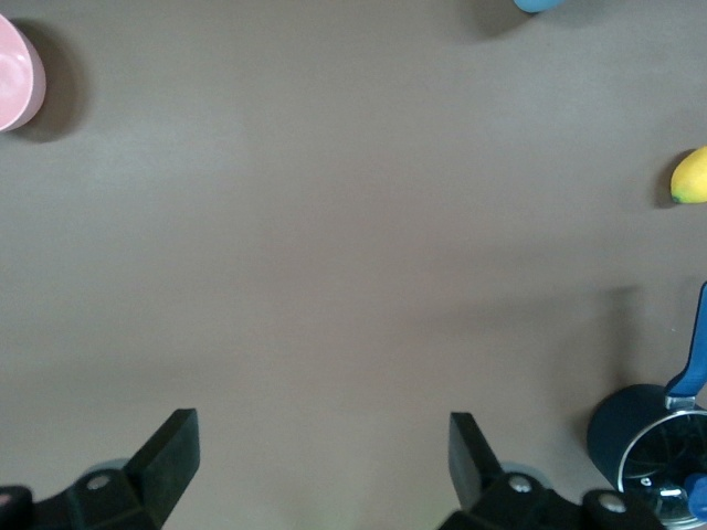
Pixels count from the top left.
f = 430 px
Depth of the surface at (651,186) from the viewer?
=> Looks like 21.7 in.
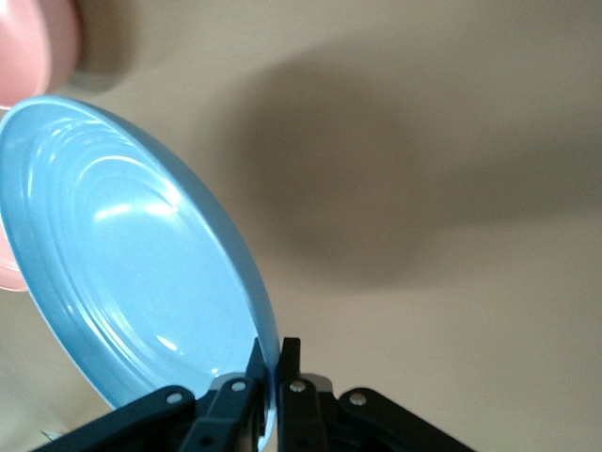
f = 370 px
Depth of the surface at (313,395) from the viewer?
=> Looks like 4.5 in.
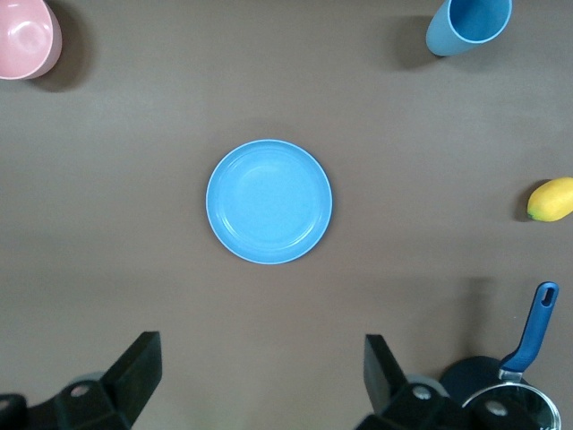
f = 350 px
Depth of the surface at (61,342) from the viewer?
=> Looks like 24.2 in.
